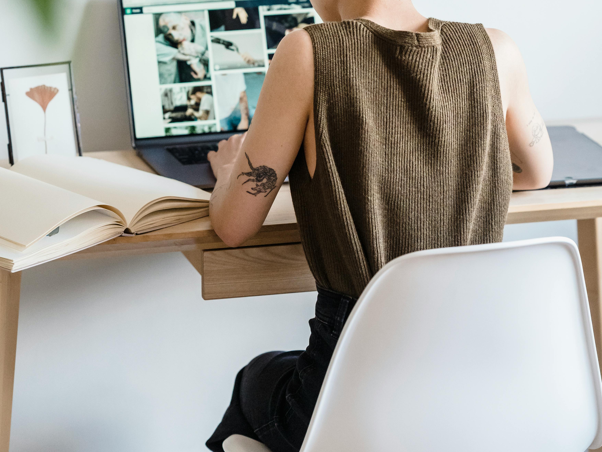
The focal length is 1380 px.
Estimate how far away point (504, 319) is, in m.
1.588
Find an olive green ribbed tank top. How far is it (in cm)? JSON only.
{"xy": [399, 148], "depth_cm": 171.0}
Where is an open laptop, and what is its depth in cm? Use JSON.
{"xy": [200, 65], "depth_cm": 223.4}
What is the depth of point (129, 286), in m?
2.311
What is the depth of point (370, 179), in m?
1.698
